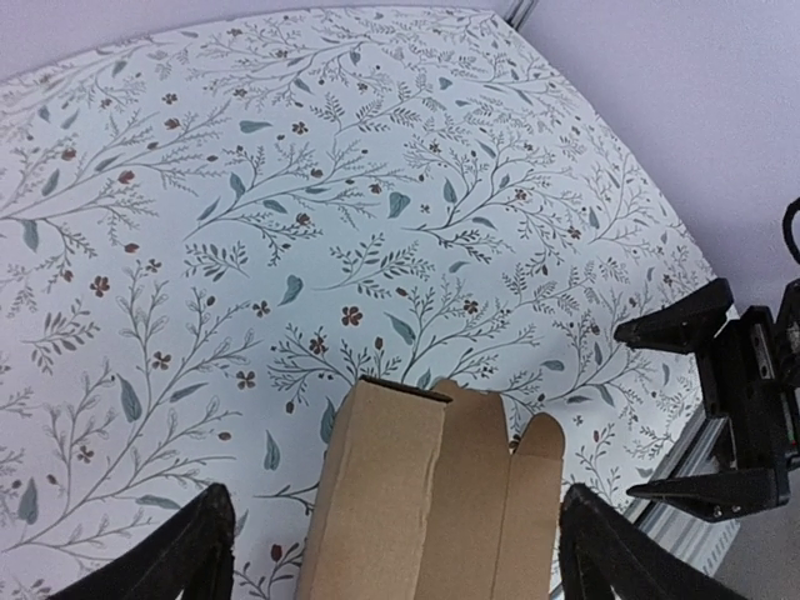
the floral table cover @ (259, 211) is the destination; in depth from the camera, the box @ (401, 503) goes farther
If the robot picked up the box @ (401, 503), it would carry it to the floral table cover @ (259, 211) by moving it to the left in the frame.
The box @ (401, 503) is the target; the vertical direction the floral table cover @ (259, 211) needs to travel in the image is down.
